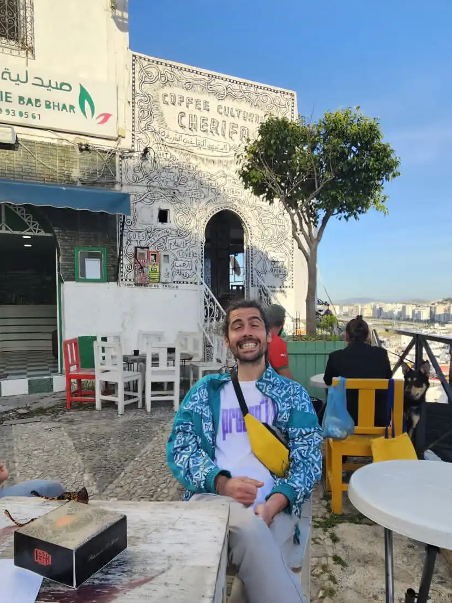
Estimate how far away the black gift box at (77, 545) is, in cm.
114.2
